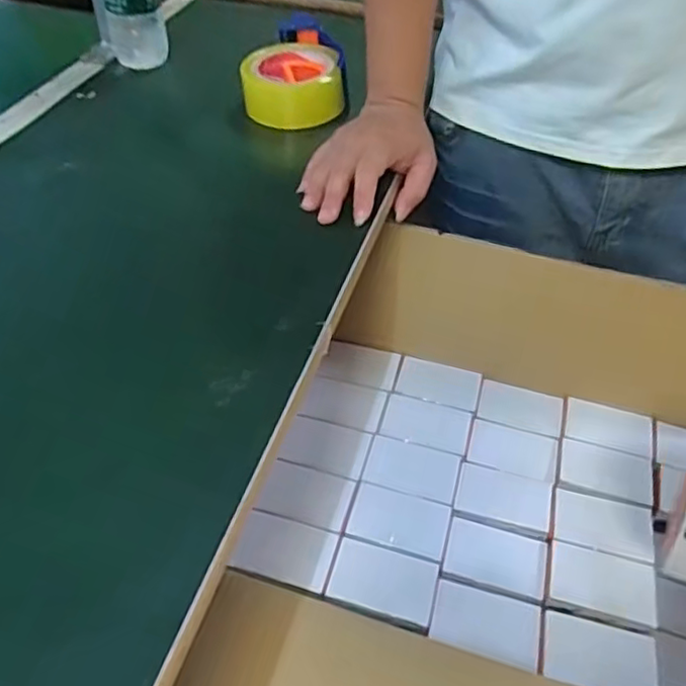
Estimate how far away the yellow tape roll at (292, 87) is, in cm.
71.6
